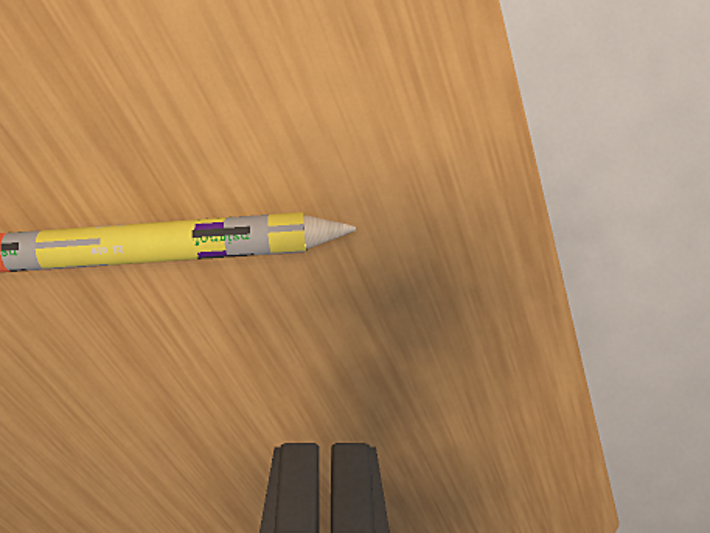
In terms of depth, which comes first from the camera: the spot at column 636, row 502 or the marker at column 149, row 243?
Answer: the marker at column 149, row 243
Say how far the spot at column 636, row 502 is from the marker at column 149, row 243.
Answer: 10.5 inches
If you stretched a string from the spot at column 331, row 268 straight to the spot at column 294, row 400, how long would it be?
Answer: 2.8 inches
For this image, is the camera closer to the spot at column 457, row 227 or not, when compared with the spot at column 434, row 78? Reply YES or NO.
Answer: NO
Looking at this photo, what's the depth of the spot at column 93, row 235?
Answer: 8.9 inches
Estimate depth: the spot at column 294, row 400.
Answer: 11.5 inches
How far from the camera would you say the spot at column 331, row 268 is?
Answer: 9.8 inches
